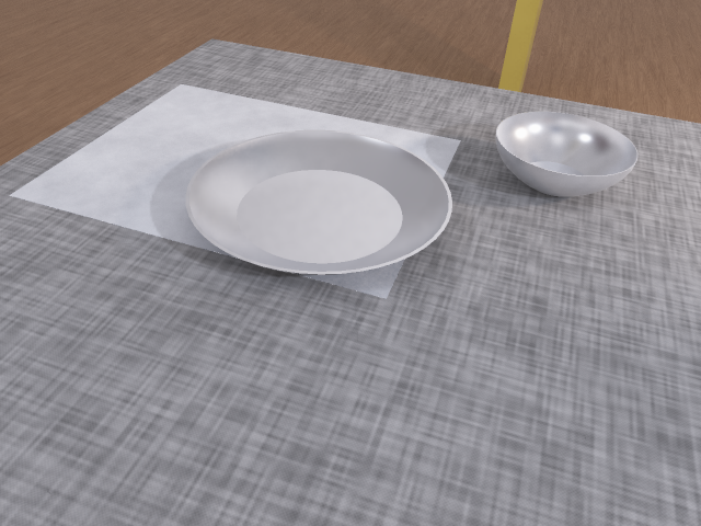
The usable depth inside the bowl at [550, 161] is 44 mm.
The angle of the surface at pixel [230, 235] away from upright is 63°.
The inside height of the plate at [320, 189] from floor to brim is 25 mm.
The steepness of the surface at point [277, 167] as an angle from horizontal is 26°.
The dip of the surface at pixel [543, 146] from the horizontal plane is 41°.
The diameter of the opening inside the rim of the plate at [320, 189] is 241 mm.
